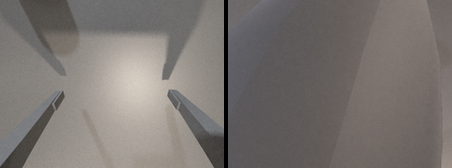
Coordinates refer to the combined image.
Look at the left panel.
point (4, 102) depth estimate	14cm
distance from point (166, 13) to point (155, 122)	11cm
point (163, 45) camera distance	9cm
